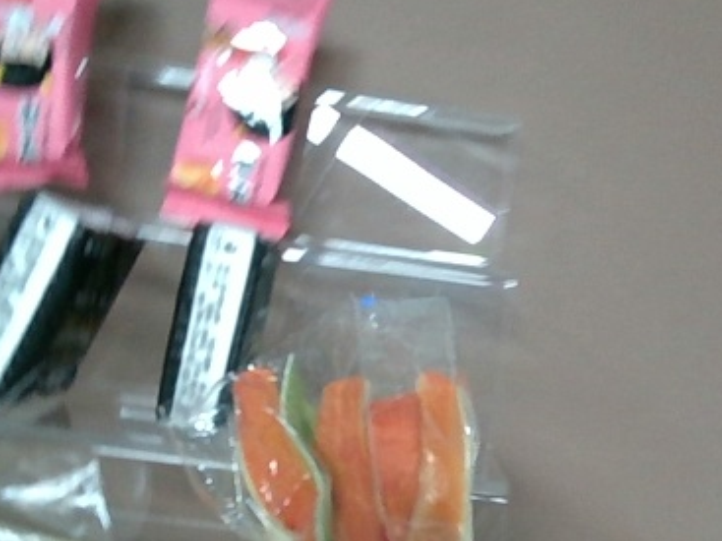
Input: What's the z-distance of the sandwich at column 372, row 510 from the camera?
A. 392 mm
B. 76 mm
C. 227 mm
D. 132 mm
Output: D. 132 mm
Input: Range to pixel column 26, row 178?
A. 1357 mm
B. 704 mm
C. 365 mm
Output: C. 365 mm
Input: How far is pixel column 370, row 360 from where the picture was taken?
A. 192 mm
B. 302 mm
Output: A. 192 mm
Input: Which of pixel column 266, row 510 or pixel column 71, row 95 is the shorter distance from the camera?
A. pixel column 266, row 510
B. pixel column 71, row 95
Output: A. pixel column 266, row 510
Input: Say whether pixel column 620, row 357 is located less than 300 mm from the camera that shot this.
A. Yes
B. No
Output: B. No
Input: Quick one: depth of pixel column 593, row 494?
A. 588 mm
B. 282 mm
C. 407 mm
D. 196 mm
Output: C. 407 mm
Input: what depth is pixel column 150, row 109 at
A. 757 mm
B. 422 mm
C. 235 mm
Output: B. 422 mm
